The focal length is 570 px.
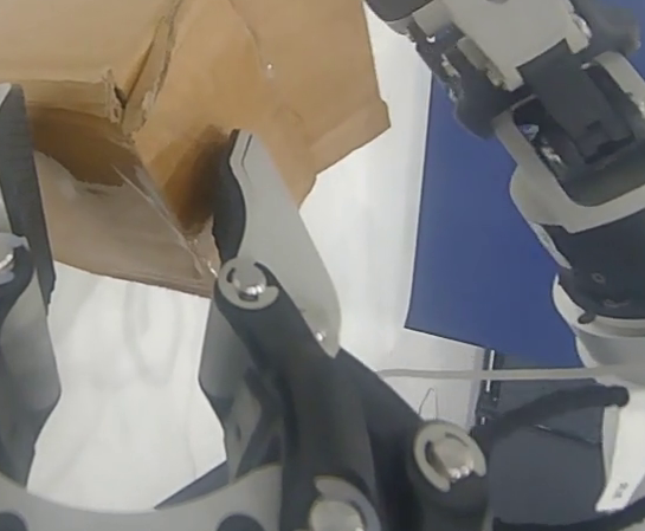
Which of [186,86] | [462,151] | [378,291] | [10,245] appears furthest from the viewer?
[462,151]

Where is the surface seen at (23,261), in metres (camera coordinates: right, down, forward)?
(-0.046, 0.001, 0.083)

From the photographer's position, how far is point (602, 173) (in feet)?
0.615

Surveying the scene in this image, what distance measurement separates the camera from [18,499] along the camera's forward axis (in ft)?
0.201

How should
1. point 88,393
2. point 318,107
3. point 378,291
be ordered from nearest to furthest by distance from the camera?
point 318,107, point 88,393, point 378,291

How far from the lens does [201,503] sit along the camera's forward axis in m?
0.068

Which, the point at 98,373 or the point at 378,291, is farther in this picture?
the point at 378,291

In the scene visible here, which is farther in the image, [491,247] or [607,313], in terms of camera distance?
[491,247]

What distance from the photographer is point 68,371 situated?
19.9 centimetres

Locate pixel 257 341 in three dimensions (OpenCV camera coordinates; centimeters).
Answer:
(-0.9, 1.1, 8.7)

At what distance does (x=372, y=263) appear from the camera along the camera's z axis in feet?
1.609

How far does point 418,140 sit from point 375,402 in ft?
1.632

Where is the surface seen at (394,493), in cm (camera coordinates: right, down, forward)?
(0.8, 2.9, 8.4)

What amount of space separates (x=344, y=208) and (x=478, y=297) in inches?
9.90

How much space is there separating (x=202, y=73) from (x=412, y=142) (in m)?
0.447

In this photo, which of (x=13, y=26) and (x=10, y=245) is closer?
(x=10, y=245)

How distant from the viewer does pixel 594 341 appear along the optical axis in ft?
0.760

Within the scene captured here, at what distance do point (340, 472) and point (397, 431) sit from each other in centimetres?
1.7

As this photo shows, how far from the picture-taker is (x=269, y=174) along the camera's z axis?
12.0cm

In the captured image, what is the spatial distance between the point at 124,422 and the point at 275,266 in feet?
0.546

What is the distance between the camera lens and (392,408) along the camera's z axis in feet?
0.304

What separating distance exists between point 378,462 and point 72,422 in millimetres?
158

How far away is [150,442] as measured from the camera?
0.258 meters
